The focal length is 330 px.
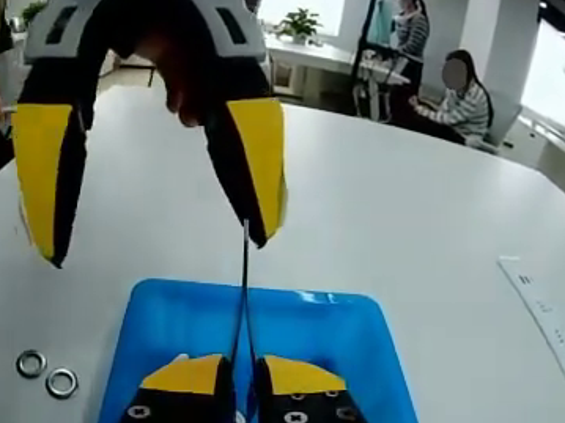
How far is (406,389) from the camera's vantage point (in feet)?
0.402

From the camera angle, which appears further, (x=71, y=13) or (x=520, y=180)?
(x=520, y=180)

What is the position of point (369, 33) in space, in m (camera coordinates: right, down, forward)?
(0.499, -0.969, 1.606)

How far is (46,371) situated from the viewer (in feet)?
0.432

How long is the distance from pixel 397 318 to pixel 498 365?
98 millimetres

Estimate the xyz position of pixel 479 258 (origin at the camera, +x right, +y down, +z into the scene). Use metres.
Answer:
(0.219, 0.052, 0.321)

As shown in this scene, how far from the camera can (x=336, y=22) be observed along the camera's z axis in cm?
369.4

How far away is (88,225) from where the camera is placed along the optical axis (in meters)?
0.240

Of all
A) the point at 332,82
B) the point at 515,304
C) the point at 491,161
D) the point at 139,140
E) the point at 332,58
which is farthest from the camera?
the point at 332,82

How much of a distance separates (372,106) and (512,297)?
2.067 meters

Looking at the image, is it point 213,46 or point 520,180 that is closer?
point 213,46

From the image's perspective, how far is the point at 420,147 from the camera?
0.621m

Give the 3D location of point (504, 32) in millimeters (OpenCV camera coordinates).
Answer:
(2707, -2079, 2875)

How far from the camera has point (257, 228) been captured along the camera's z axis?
0.109 meters

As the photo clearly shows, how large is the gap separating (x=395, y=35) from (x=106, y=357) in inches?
73.83

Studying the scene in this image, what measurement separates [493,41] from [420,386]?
13.859ft

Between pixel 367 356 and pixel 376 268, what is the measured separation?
0.130 meters

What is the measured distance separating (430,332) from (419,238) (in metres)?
0.128

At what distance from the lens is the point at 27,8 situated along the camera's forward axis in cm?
227.4

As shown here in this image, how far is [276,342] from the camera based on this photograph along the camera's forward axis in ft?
0.560

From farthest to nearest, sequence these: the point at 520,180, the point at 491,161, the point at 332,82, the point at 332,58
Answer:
the point at 332,82 → the point at 332,58 → the point at 491,161 → the point at 520,180

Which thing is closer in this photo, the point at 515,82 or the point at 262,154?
the point at 262,154

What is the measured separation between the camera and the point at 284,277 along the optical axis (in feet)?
0.796
